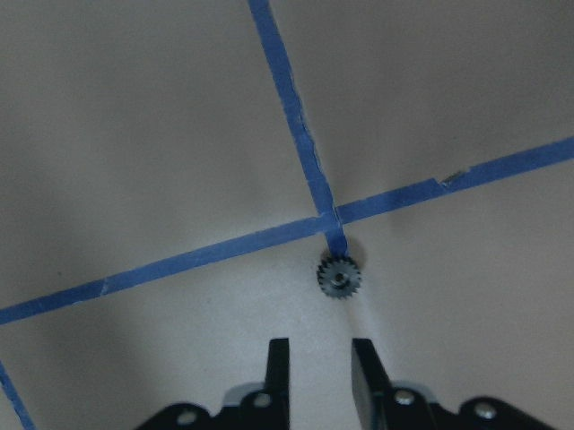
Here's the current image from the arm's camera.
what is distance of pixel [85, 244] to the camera 24.1 cm
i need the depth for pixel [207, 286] 23.5 cm
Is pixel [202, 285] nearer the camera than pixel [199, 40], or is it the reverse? pixel [199, 40]
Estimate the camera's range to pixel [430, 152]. 19.9 cm
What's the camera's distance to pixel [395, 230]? 21.1 cm
